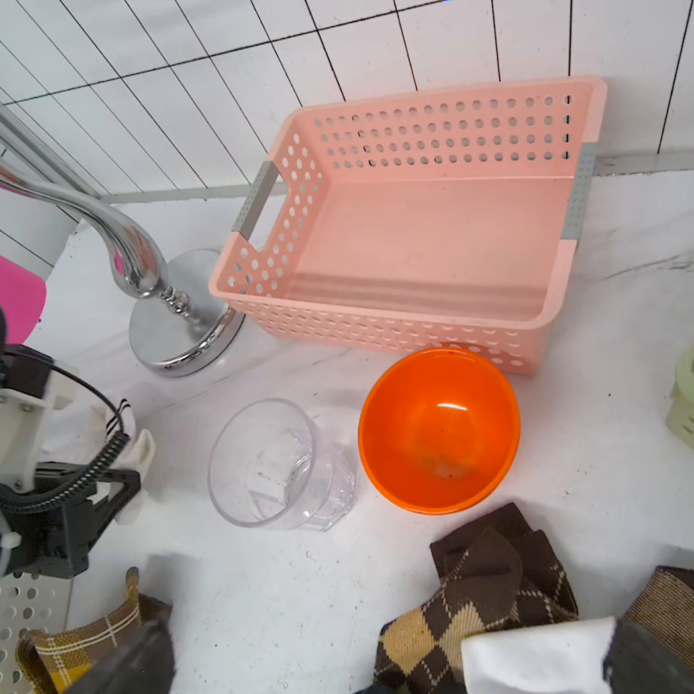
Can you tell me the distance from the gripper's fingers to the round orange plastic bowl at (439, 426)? 9.9in
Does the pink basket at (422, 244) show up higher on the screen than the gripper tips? yes
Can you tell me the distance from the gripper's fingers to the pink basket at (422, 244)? 15.5in
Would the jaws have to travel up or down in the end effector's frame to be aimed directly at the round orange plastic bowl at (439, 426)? down
